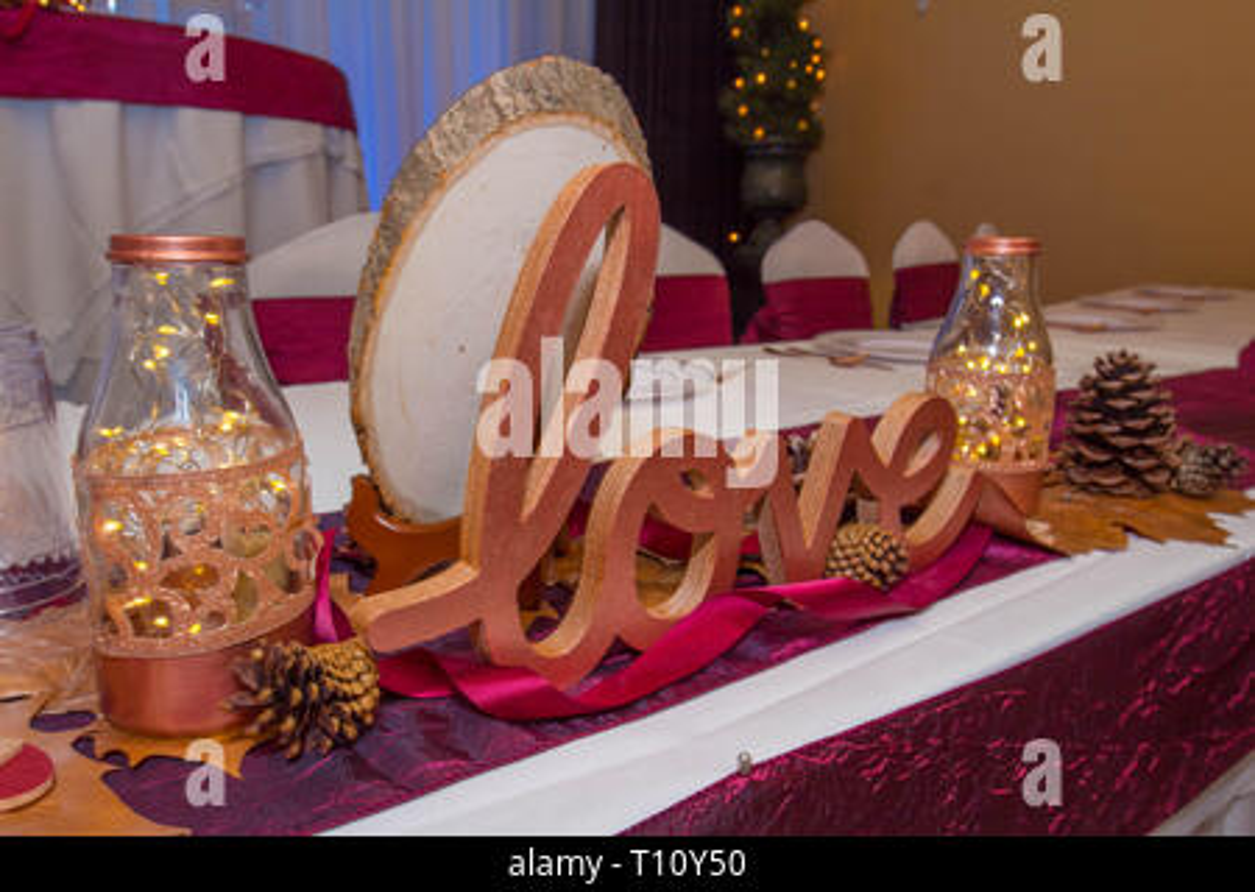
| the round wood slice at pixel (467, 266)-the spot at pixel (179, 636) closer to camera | the spot at pixel (179, 636) |
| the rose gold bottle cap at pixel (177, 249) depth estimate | 44.4 centimeters |
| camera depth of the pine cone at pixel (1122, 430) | 78.2 centimeters |
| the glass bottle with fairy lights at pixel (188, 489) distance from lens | 44.4 centimeters |
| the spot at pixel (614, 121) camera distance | 57.7 centimeters |
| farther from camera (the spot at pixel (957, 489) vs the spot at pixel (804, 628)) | the spot at pixel (957, 489) |
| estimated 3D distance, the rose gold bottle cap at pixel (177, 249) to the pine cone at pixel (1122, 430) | 58.4 centimeters |
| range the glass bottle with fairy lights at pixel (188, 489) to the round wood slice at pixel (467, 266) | 15.5 centimeters |
